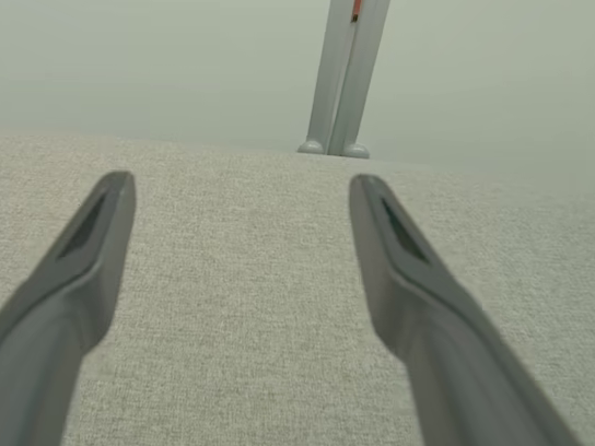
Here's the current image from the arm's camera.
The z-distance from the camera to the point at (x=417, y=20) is 72.7 cm.
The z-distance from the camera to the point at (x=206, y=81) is 73.7 cm.
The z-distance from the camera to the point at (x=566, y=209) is 45.8 cm.
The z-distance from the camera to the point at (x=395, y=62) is 75.9 cm.
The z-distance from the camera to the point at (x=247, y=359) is 26.7 cm.
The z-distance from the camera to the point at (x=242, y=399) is 24.9 cm.
